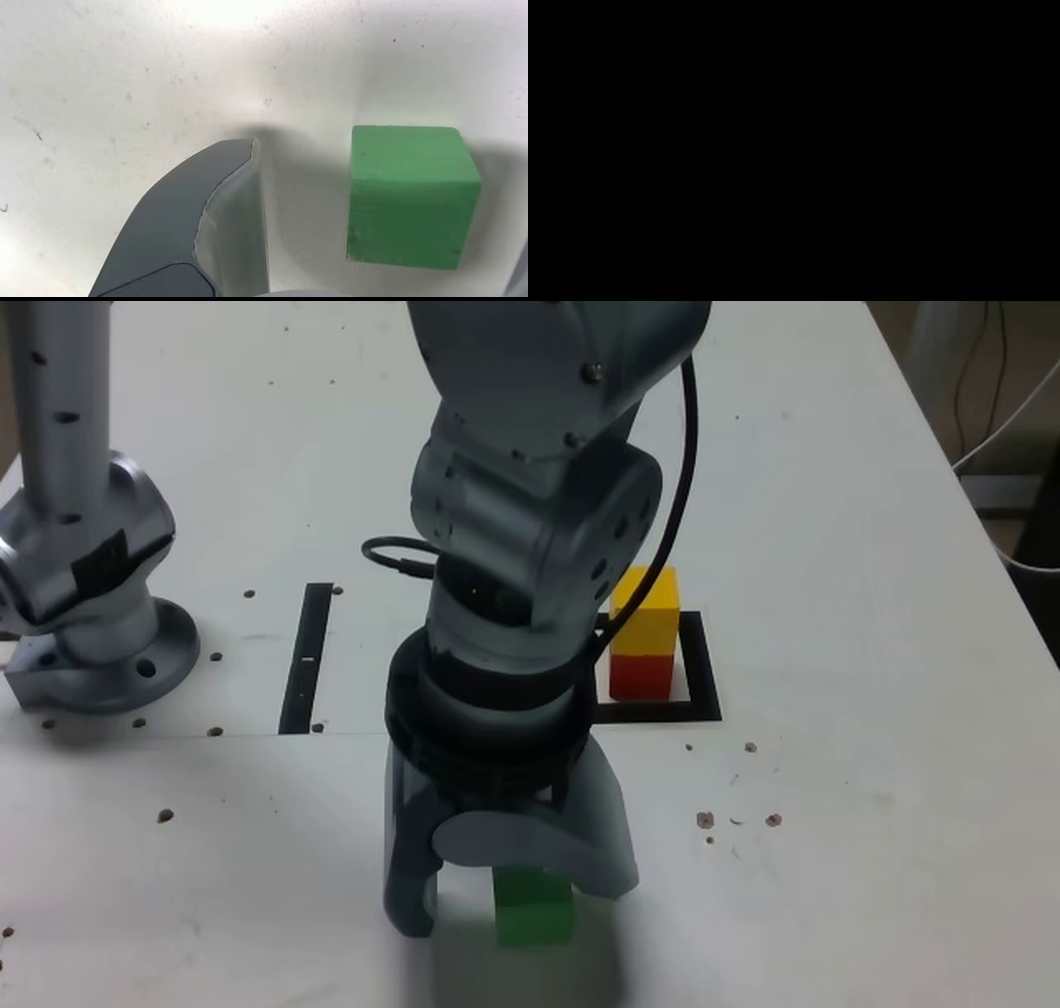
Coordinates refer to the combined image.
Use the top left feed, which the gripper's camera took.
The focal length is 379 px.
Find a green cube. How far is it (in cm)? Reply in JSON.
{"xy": [412, 196], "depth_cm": 12.5}
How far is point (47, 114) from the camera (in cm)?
19.0
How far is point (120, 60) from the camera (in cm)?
16.4
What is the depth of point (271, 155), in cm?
17.4
